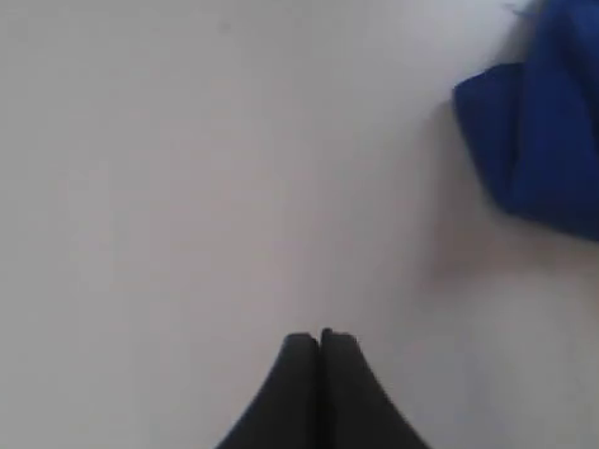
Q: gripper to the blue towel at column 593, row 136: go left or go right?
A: right
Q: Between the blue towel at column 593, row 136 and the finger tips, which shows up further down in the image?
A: the finger tips
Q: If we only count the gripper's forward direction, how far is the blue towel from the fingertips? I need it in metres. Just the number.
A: 0.201
